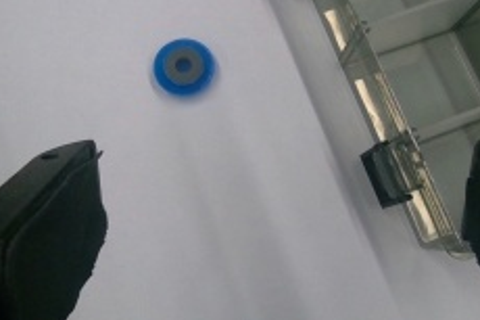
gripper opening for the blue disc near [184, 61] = 0.029 m
